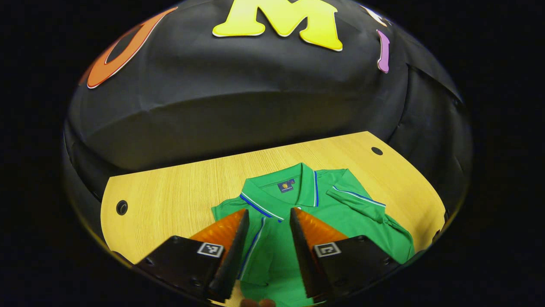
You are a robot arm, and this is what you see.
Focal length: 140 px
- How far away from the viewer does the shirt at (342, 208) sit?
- Estimated at 0.222 m.
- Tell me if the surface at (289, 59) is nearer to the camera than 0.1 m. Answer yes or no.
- No
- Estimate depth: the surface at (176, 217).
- It's 0.190 m away.
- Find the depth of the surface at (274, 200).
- Maybe 0.239 m.
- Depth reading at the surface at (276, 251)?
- 0.162 m.
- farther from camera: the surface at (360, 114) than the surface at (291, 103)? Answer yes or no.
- Yes
